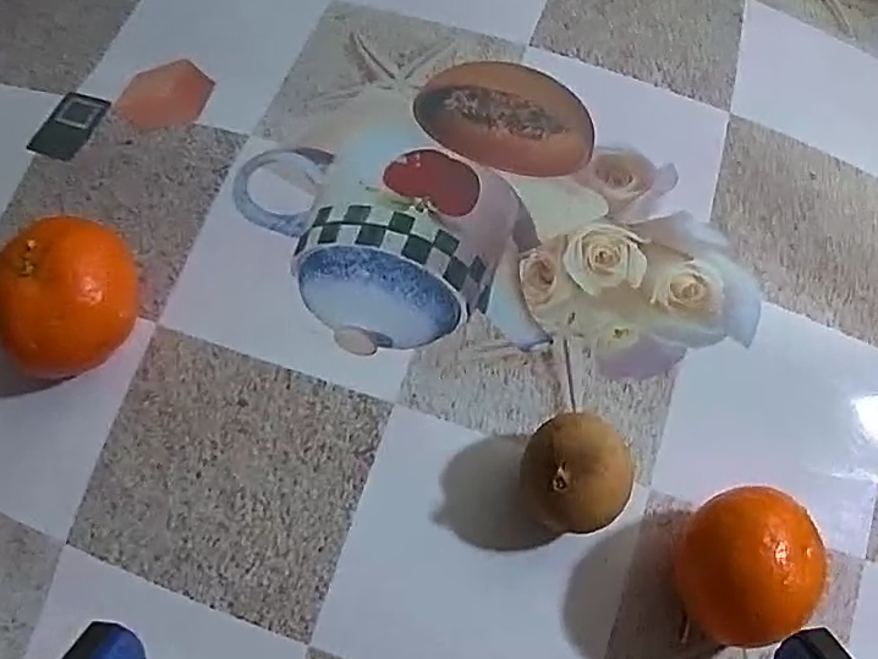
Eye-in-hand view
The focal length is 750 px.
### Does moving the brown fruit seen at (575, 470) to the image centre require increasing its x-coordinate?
No.

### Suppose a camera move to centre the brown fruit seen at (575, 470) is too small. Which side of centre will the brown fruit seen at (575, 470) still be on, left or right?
Right.

